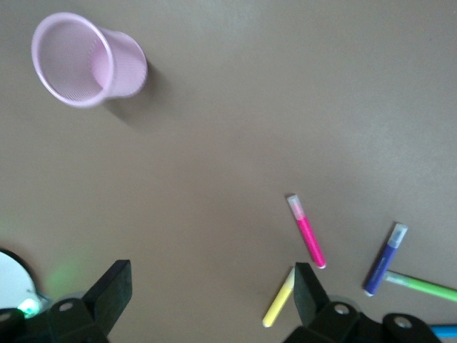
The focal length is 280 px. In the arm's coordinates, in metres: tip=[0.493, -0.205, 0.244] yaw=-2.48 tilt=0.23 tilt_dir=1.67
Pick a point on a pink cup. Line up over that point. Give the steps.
Pink cup: pixel (86, 61)
Spot straight below the gripper: (244, 168)
Error right in the image: about -0.208 m
Error up in the image: about 0.152 m
Image right, in the arm's axes = (cos(yaw), sin(yaw)) = (cos(-2.48), sin(-2.48)) = (-0.789, -0.614)
Image up, in the arm's axes = (-sin(yaw), cos(yaw)) = (0.614, -0.789)
Move = error right * image right + error up * image up = -0.208 * (-0.789, -0.614) + 0.152 * (0.614, -0.789) = (0.257, 0.008) m
Goal = tip + move = (0.493, -0.205) + (0.257, 0.008) = (0.750, -0.197) m
Distance to move = sqrt(0.257^2 + 0.008^2) = 0.257 m
Lined up before moving (within 0.02 m)? 0.257 >= 0.02, so no
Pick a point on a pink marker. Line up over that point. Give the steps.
Pink marker: pixel (308, 236)
Spot straight below the gripper: (244, 168)
Error right in the image: about 0.099 m
Error up in the image: about -0.105 m
Image right, in the arm's axes = (cos(yaw), sin(yaw)) = (cos(-2.48), sin(-2.48)) = (-0.789, -0.614)
Image up, in the arm's axes = (-sin(yaw), cos(yaw)) = (0.614, -0.789)
Move = error right * image right + error up * image up = 0.099 * (-0.789, -0.614) + (-0.105) * (0.614, -0.789) = (-0.143, 0.022) m
Goal = tip + move = (0.493, -0.205) + (-0.143, 0.022) = (0.350, -0.183) m
Distance to move = sqrt((-0.143)^2 + 0.022^2) = 0.145 m
Lined up before moving (within 0.02 m)? 0.145 >= 0.02, so no
